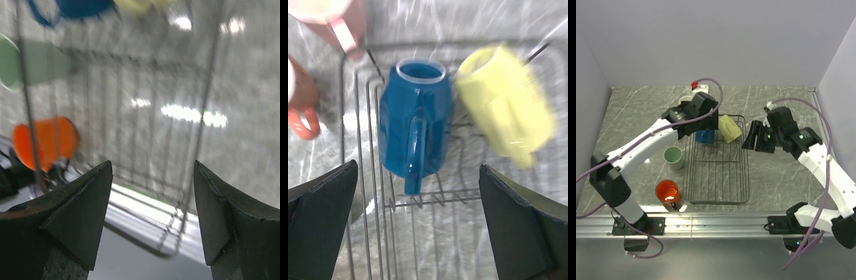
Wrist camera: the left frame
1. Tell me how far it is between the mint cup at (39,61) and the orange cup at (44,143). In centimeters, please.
Around 13.8 centimeters
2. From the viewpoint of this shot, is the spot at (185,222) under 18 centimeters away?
Nope
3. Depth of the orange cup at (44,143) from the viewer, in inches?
Around 16.4 inches
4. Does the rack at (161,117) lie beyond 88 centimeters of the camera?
Nope
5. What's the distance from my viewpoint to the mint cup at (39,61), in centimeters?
Around 35.8 centimeters
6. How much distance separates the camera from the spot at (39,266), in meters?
Around 0.070 meters
